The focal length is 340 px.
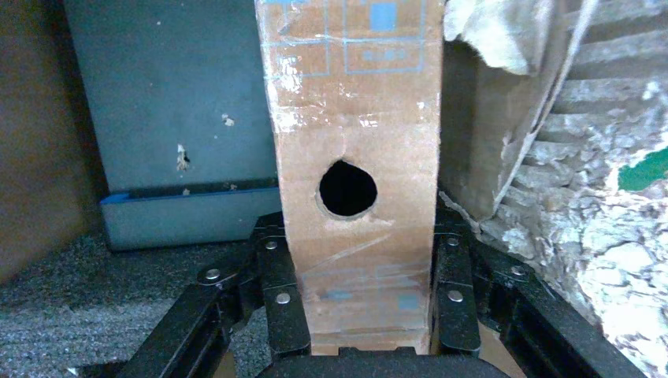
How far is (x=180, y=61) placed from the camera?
0.226m

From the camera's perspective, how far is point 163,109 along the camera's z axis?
9.24 inches

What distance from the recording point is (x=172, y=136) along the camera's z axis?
241mm

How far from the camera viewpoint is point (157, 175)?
0.813ft

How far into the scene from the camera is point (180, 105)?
0.235 m
